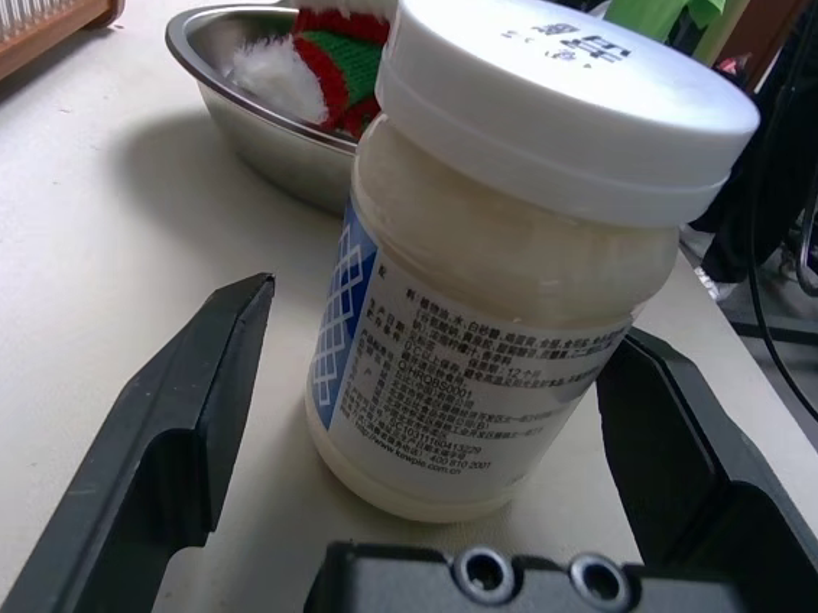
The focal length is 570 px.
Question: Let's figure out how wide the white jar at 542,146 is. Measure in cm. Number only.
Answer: 4.8

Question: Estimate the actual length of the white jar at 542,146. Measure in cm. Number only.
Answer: 9.9

